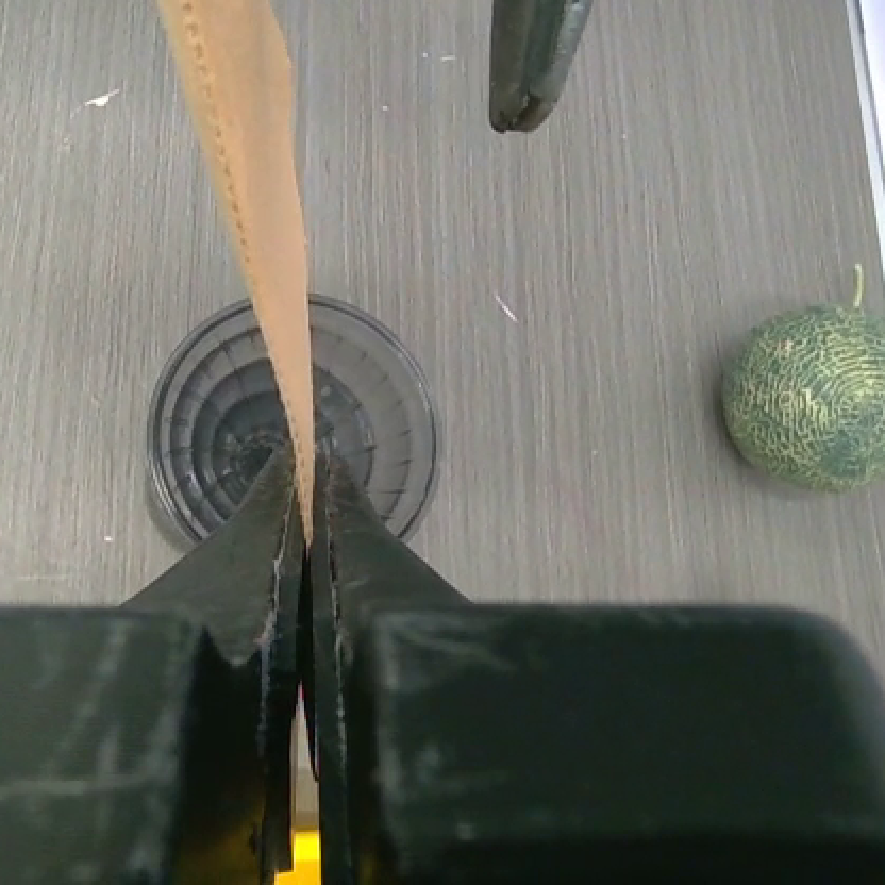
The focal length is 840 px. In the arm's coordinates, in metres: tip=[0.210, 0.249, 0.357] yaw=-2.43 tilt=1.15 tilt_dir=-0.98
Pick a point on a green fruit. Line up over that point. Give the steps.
Green fruit: at (835, 394)
Spot straight below the gripper: (157, 553)
Gap right in the image ~ 0.373 m
Gap up in the image ~ 0.091 m
Image right, in the arm's axes = (cos(yaw), sin(yaw)) = (cos(-2.43), sin(-2.43)) = (-0.757, -0.653)
Image up, in the arm's axes = (-sin(yaw), cos(yaw)) = (0.653, -0.757)
Move = gap right * image right + gap up * image up = 0.373 * (-0.757, -0.653) + 0.091 * (0.653, -0.757) = (-0.223, -0.312) m
New position = tip + move = (0.210, 0.249) + (-0.223, -0.312) = (-0.013, -0.063) m
Length of the move = sqrt((-0.223)**2 + (-0.312)**2) = 0.384 m
Lined up already (within 0.02 m)? 0.384 >= 0.02, so no
